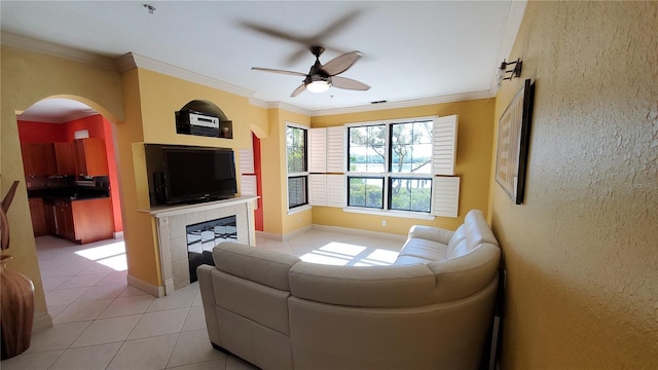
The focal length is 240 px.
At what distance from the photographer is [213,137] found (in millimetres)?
3045

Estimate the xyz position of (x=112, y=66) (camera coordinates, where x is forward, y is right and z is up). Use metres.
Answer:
(2.37, -2.18, 1.20)

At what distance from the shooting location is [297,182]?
488cm

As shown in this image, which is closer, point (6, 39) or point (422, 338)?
point (422, 338)

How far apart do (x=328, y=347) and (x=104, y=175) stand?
212 inches

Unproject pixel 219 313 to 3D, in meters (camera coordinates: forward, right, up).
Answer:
(1.69, -0.79, -0.93)

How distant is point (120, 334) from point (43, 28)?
2.50m

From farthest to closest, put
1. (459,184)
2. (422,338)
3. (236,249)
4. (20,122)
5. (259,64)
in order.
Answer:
(20,122) → (459,184) → (259,64) → (236,249) → (422,338)

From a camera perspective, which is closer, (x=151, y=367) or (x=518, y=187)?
(x=518, y=187)

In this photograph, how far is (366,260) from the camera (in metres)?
3.49

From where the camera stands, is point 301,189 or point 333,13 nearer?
point 333,13

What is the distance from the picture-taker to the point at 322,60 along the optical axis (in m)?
2.39

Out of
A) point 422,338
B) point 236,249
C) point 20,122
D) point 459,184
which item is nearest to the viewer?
point 422,338

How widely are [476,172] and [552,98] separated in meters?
3.15

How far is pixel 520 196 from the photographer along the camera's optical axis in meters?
1.28

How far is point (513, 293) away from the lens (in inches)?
54.4

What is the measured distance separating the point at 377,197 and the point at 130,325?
3811 millimetres

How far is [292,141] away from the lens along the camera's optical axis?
15.2ft

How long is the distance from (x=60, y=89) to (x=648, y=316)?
11.7ft

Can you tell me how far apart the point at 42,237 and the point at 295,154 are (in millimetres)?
5113

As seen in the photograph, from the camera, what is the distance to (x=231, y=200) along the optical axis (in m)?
3.19

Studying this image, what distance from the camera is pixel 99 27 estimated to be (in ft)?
5.83

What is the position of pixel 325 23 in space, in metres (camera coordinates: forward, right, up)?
(1.74, -0.03, 1.20)
